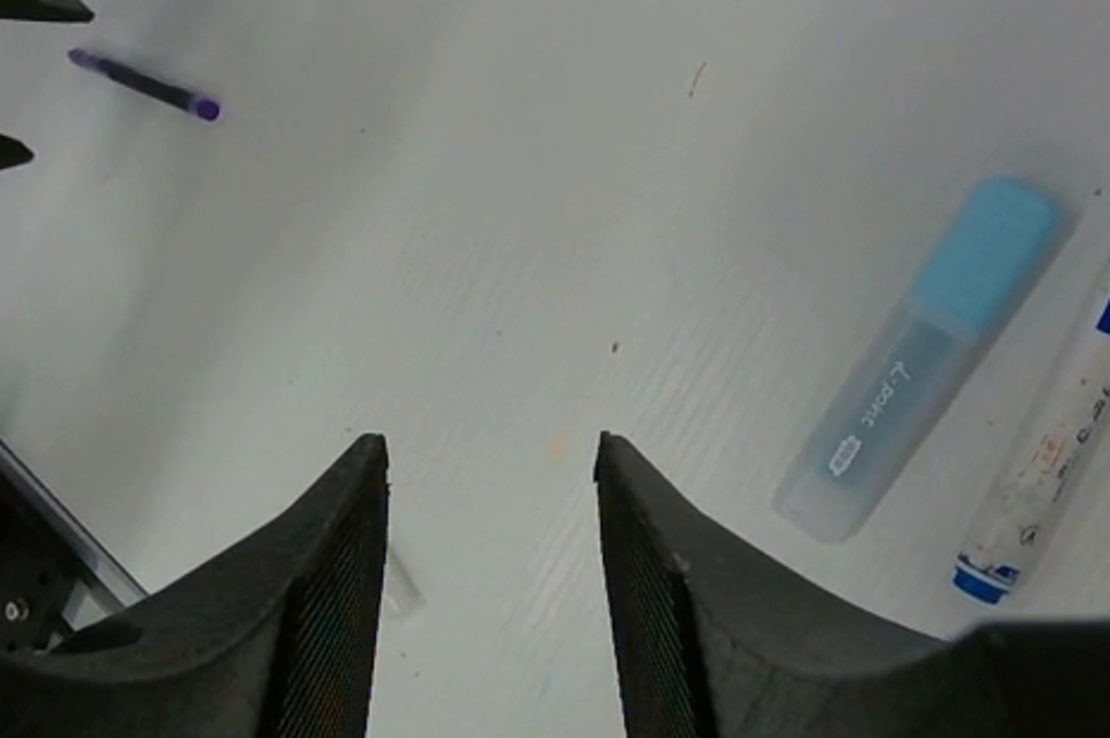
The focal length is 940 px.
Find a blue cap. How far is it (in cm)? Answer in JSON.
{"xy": [996, 241], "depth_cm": 26.1}
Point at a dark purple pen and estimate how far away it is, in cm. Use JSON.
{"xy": [96, 63], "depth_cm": 47.3}
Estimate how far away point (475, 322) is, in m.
0.357
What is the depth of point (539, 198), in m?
0.349
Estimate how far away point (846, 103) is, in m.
0.299
